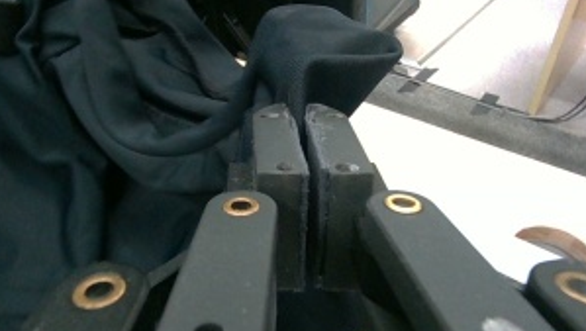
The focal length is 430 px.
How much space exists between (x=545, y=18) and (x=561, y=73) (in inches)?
25.58

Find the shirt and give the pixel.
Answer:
(322, 49)

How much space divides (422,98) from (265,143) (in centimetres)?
156.7

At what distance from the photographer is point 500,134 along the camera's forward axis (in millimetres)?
1399

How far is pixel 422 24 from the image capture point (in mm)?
2000

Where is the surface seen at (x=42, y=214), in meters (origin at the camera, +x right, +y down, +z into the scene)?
(-0.129, 0.025, 0.211)

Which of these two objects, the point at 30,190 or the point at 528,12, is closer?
the point at 30,190

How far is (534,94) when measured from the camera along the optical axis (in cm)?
144.0

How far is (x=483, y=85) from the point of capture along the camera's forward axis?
161.0cm

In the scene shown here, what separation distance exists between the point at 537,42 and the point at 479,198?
180.7 cm

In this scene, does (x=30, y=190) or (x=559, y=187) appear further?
(x=559, y=187)

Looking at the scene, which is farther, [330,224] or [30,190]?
[30,190]

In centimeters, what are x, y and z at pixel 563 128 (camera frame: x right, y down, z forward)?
(85.5, -11.9, 139.8)

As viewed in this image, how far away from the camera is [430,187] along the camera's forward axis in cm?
33.0

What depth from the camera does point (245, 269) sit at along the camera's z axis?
61mm

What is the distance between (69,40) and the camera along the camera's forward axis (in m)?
0.18

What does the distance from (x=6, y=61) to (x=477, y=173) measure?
316 mm

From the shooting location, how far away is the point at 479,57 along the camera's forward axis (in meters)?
1.75
